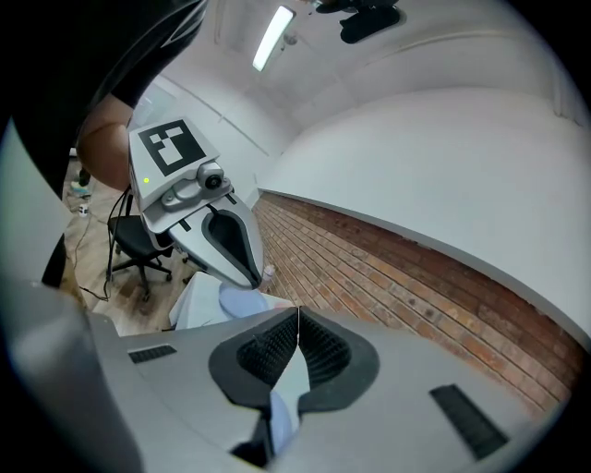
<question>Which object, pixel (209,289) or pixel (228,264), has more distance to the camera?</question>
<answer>pixel (209,289)</answer>
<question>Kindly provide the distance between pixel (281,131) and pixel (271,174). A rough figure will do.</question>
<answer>roughly 1.3 metres</answer>
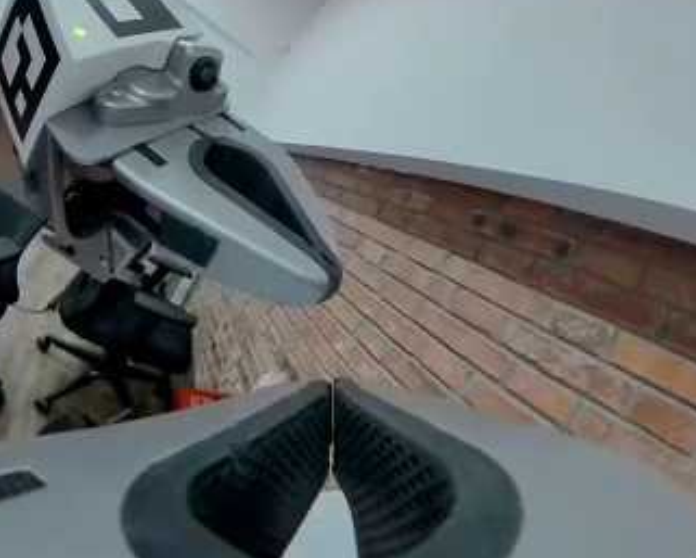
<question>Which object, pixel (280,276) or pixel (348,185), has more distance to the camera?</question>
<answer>pixel (348,185)</answer>
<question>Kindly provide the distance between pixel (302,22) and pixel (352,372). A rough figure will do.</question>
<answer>roughly 3.2 metres</answer>
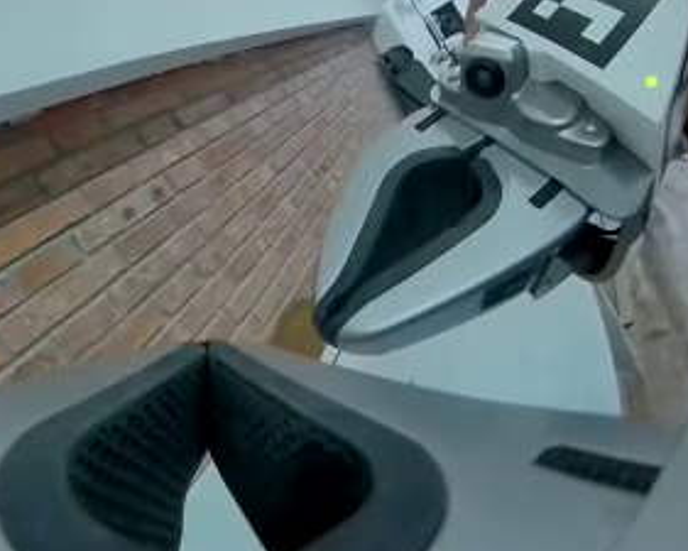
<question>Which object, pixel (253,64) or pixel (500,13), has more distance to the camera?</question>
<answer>pixel (253,64)</answer>
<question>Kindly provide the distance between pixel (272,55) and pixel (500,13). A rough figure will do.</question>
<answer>roughly 1.3 metres</answer>
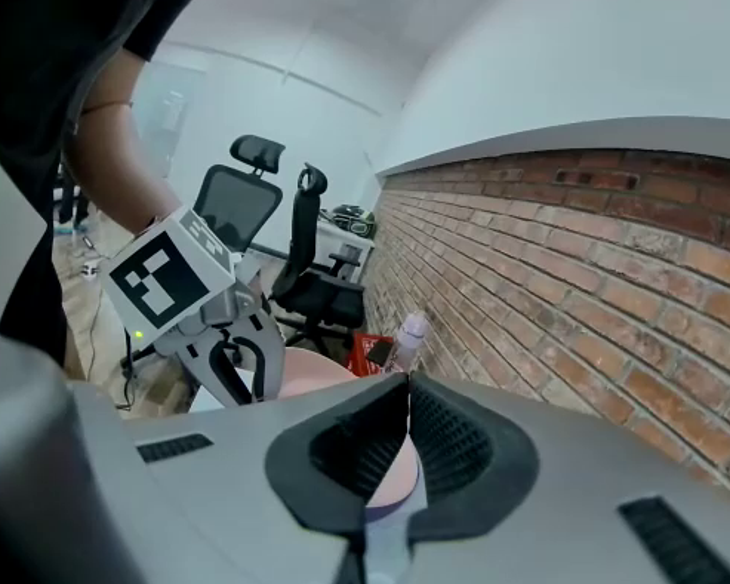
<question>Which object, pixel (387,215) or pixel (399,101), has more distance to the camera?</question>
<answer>pixel (399,101)</answer>
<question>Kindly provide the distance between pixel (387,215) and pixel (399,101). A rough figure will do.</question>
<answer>roughly 1.8 metres</answer>
